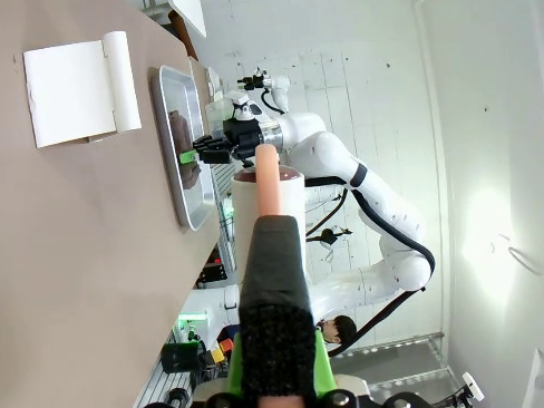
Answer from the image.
(1) which one is more distant the spot at pixel (211, 3) or the spot at pixel (348, 401)
Use a full sentence.
Solution: Between the spot at pixel (211, 3) and the spot at pixel (348, 401), the more distant from the lens is the spot at pixel (211, 3).
(2) Are the camera and the spot at pixel (203, 42) separated by more than 100 centimetres?
Solution: Yes.
(3) Please give distance of the spot at pixel (211, 3) from the spot at pixel (436, 26). (Unit: cm) Use a full sentence.
Solution: The spot at pixel (211, 3) and the spot at pixel (436, 26) sit about 212 centimetres from each other.
(4) Tell which is farther away: the spot at pixel (295, 65) or the spot at pixel (436, 26). Use a full sentence.
Solution: Ranking the spot at pixel (295, 65) and the spot at pixel (436, 26) by depth, the farther comes out as the spot at pixel (295, 65).
(5) distance camera the spot at pixel (404, 39)
(Unit: cm) Use a full sentence.
Solution: The camera sees the spot at pixel (404, 39) at a depth of 361 centimetres.
